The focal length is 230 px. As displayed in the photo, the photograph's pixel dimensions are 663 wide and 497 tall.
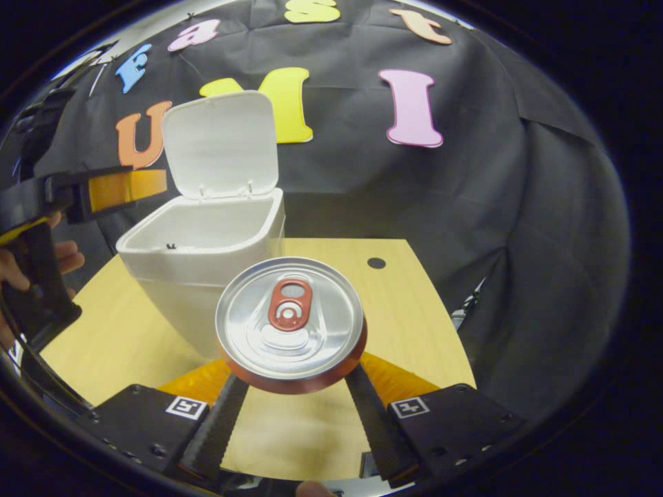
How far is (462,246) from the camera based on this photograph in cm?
69.2

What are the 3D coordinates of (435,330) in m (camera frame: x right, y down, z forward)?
(0.235, 0.197, 0.417)

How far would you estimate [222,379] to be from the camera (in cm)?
8.4

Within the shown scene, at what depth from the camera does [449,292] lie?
81.3 centimetres

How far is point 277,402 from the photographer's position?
27.3cm

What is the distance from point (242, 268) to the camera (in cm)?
19.8

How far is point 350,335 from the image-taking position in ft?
0.29

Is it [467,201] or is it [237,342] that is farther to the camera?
[467,201]

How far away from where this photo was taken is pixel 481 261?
0.70 m

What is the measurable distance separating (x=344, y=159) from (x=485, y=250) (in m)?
0.61

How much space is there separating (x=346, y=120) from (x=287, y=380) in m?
0.64

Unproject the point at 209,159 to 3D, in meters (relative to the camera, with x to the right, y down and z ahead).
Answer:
(-0.186, -0.165, 0.285)

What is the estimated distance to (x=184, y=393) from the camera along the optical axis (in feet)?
0.20

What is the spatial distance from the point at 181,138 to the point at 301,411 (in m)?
0.54

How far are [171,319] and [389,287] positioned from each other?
18.95 inches

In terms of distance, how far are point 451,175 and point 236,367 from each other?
0.72m

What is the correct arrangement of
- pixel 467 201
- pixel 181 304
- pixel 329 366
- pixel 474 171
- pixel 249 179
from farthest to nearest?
1. pixel 467 201
2. pixel 474 171
3. pixel 249 179
4. pixel 181 304
5. pixel 329 366

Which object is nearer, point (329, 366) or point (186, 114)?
point (329, 366)

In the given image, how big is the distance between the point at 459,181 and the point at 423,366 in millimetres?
589

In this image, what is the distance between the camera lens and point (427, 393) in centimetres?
6.7

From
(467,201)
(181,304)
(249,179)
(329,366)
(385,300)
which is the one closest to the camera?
(329,366)

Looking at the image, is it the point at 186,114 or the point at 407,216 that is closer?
the point at 186,114

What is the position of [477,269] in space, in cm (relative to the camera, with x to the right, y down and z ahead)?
(58.3, 8.4, 72.9)
